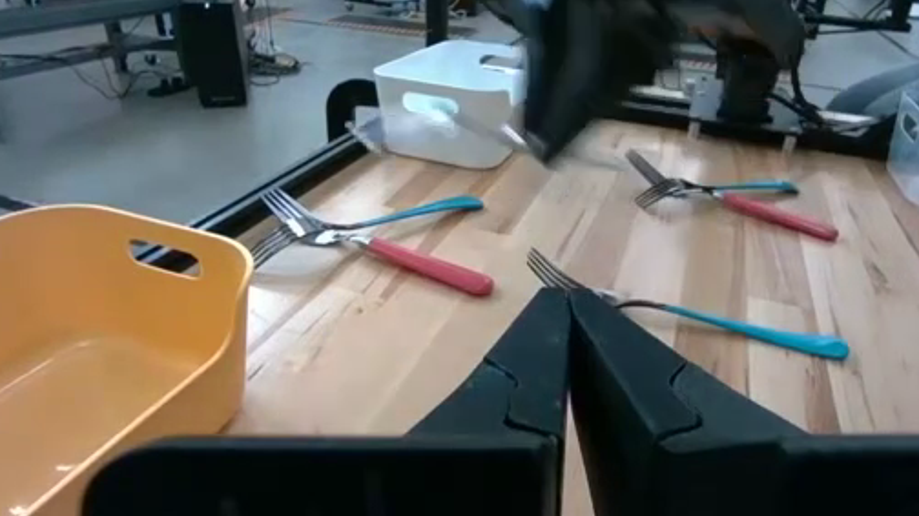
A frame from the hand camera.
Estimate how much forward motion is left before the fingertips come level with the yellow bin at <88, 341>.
about 16.8 centimetres

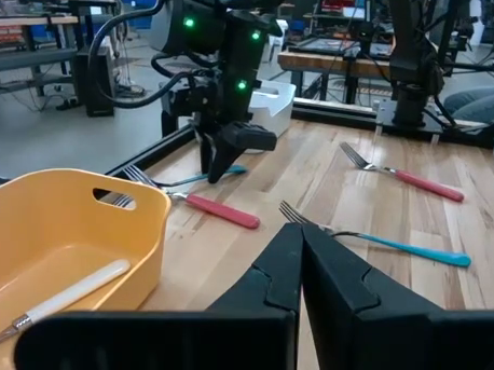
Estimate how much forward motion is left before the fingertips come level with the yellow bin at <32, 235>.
about 17.4 centimetres

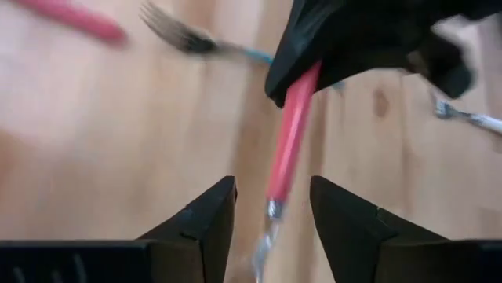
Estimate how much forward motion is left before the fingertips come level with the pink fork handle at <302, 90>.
about 4.7 centimetres

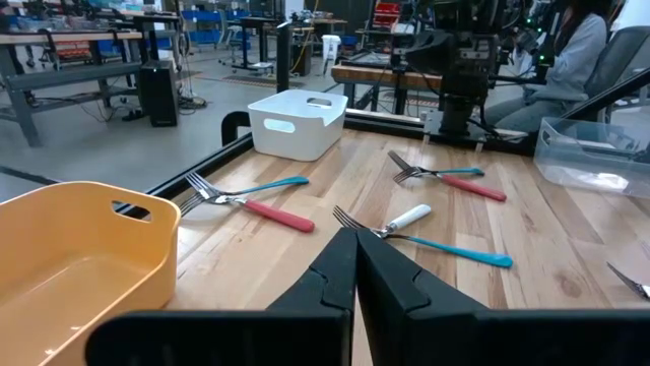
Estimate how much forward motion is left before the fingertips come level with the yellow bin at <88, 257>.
about 16.5 centimetres

